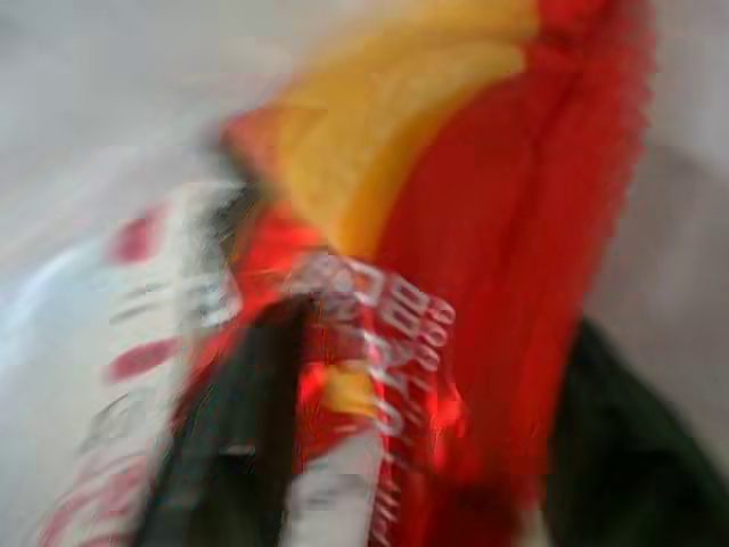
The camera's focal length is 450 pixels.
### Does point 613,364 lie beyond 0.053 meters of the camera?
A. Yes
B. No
A

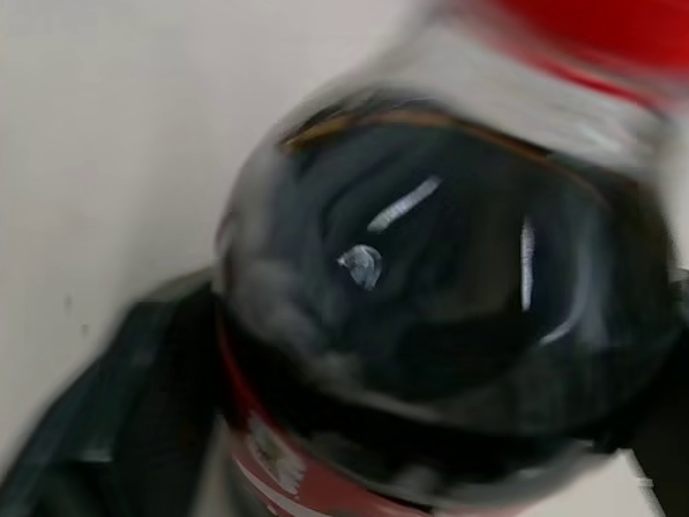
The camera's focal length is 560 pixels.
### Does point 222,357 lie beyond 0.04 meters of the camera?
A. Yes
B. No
A

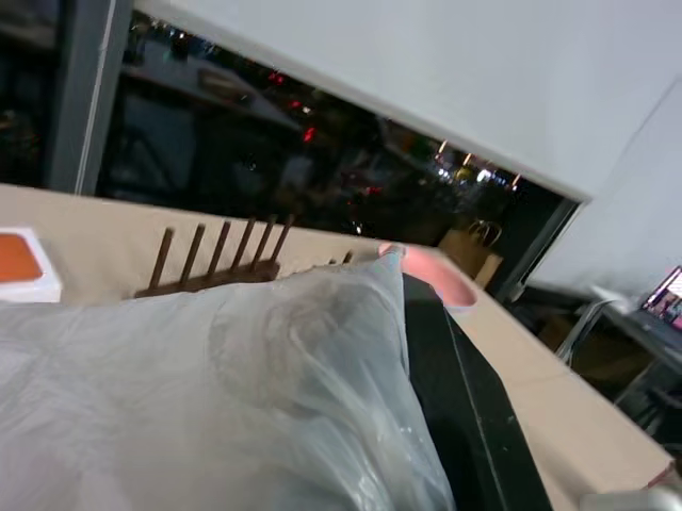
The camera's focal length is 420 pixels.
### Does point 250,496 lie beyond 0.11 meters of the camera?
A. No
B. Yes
A

